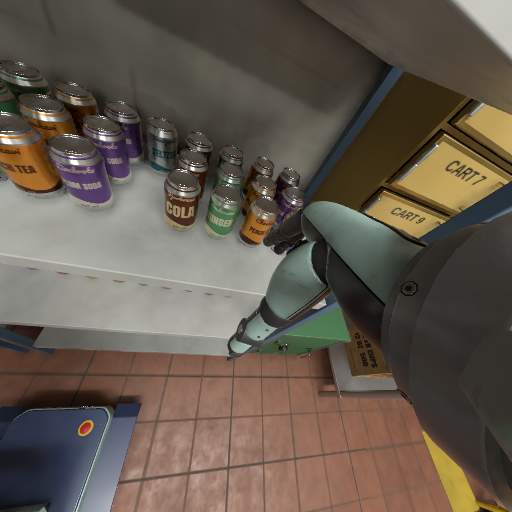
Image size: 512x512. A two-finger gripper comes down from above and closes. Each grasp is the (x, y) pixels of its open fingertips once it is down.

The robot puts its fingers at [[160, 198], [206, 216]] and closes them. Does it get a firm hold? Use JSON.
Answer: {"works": false, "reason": "slips"}

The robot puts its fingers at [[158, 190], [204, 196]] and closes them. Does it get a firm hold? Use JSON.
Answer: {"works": true}

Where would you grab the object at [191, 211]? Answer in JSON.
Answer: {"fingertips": [[158, 188], [205, 197]]}

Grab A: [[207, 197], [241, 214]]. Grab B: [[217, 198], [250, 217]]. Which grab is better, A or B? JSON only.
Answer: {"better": "A", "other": "finger_hits_object"}

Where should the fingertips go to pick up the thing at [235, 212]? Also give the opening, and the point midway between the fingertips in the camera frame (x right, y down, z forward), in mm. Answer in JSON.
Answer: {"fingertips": [[204, 198], [244, 212]], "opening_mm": 86, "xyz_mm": [-65, -107, 387]}

